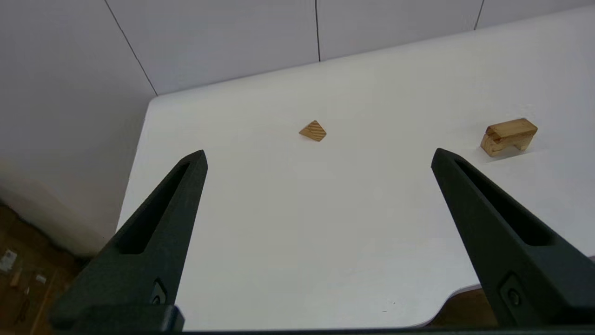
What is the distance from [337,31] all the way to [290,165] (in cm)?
37.6

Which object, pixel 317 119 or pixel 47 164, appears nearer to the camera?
pixel 317 119

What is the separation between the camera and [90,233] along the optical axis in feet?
3.733

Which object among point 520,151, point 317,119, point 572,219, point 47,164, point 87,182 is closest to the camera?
point 572,219

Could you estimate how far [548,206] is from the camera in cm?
40.6

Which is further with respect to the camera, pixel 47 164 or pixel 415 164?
pixel 47 164

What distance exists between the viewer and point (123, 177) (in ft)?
2.914

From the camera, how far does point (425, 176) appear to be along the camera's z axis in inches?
18.29

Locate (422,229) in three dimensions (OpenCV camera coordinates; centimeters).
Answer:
(16.4, 7.9, 40.5)

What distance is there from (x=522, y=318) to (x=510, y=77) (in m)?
0.694

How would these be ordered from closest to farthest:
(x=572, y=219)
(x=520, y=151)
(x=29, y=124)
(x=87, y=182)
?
(x=572, y=219), (x=520, y=151), (x=29, y=124), (x=87, y=182)

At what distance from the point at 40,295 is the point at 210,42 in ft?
3.535

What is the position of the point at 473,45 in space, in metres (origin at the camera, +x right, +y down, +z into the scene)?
(0.409, -0.299, 0.708)

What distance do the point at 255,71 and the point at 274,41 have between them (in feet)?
0.280

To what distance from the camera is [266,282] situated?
0.380 metres

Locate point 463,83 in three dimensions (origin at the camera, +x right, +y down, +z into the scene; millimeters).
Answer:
(333, -182, 614)

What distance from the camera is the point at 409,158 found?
492 millimetres

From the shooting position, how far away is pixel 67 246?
3.878 feet

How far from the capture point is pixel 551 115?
1.721 feet

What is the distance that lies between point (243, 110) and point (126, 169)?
1.539 feet

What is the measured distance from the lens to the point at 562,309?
0.062 m

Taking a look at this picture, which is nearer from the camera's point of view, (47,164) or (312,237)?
(312,237)

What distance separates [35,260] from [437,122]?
1334mm
